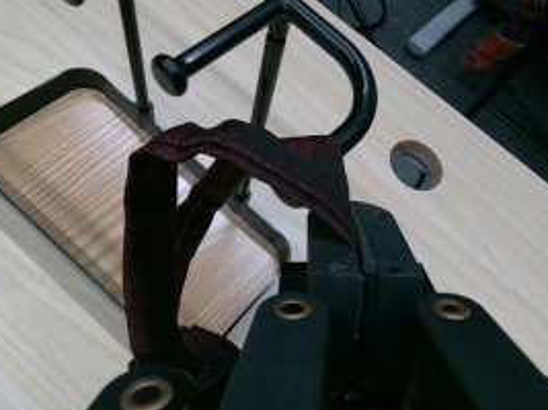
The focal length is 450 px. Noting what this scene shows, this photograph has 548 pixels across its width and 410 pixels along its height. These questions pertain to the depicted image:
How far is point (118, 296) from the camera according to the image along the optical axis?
0.27 metres

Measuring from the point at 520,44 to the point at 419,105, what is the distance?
84.8 centimetres

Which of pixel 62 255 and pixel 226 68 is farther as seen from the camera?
pixel 226 68

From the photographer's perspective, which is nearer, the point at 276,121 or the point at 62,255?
the point at 62,255

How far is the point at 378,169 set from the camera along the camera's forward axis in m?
0.36

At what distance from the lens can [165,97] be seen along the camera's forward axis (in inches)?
13.84

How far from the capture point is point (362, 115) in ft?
0.44

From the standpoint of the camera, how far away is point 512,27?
41.04 inches

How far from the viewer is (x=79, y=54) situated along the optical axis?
35.3 centimetres

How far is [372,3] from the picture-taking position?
1.40m

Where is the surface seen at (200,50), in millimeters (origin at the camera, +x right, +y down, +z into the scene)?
(-21, -46, 133)

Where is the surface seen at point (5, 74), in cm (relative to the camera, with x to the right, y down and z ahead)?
(-19.1, -9.3, 33.2)

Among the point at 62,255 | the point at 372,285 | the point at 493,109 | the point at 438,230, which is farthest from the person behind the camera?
the point at 493,109

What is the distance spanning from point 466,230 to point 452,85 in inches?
43.19

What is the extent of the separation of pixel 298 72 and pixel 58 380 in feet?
0.95

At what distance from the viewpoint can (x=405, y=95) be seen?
1.335 feet

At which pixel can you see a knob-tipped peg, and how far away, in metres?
(212,48), 0.136 metres

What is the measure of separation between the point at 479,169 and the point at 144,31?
310 millimetres
